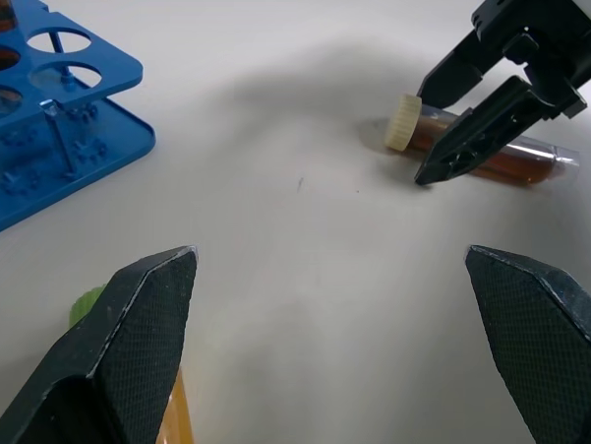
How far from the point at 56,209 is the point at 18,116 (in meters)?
0.045

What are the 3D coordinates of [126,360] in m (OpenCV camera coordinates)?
(-0.027, 0.022, 0.062)

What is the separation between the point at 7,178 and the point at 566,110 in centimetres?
25.6

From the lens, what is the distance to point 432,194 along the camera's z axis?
21.4 cm

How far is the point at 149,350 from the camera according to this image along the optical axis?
70 millimetres

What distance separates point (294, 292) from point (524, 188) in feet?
0.535

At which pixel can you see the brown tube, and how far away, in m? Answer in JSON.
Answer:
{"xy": [518, 161], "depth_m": 0.225}

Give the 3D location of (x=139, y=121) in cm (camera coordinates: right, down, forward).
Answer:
(-8.5, -5.5, 21.3)

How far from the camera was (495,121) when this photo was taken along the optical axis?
0.601ft

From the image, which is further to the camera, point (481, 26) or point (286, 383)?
point (481, 26)

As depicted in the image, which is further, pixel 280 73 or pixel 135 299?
pixel 280 73

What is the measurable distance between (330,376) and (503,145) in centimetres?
14.0

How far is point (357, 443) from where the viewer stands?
0.398 feet

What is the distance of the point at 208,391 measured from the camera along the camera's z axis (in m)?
0.126

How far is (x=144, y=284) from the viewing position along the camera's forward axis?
0.070 m

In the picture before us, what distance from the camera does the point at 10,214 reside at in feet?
0.528

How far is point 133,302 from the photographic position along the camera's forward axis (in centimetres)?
6.5

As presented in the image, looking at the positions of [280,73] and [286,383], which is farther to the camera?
[280,73]
